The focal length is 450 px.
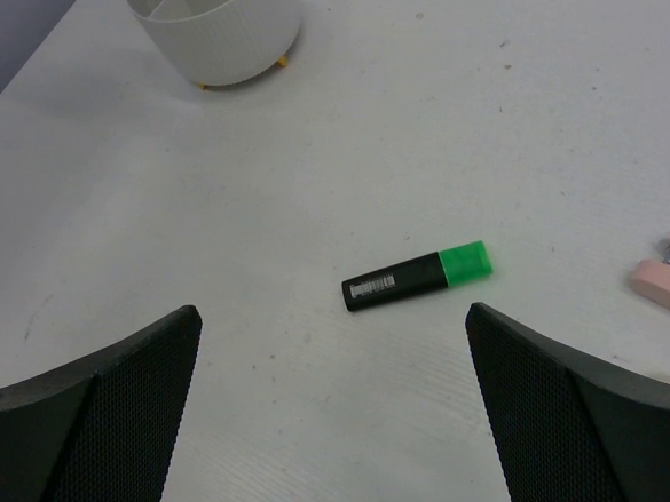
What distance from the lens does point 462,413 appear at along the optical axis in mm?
284

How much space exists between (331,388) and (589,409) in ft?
0.81

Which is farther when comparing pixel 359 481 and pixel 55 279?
pixel 55 279

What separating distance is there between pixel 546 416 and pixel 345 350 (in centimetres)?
23.1

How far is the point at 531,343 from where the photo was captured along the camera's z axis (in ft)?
0.37

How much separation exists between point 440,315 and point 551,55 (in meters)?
0.25

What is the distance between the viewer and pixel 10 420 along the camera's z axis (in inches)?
2.54

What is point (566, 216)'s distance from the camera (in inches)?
12.62

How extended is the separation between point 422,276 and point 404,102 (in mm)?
172

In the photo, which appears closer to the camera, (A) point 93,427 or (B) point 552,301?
(A) point 93,427

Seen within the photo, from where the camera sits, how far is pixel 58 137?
0.49 metres

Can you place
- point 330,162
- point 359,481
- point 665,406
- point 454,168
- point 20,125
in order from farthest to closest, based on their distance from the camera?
1. point 20,125
2. point 330,162
3. point 454,168
4. point 359,481
5. point 665,406

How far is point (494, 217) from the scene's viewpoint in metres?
0.33

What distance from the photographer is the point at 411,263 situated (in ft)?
1.05

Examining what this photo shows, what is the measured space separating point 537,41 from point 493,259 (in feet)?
0.70

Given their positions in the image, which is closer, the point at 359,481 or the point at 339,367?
the point at 359,481

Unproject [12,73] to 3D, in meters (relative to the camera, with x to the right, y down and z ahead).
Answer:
(-0.420, -0.231, 0.583)

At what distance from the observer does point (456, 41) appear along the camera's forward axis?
0.41 metres

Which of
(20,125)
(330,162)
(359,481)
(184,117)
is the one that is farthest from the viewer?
(20,125)

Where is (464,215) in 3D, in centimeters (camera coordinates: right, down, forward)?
(9.8, -2.7, 34.0)

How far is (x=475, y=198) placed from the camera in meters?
0.34

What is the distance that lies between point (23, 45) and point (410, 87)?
0.53m

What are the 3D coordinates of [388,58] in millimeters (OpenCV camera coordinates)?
(51, -181, 424)
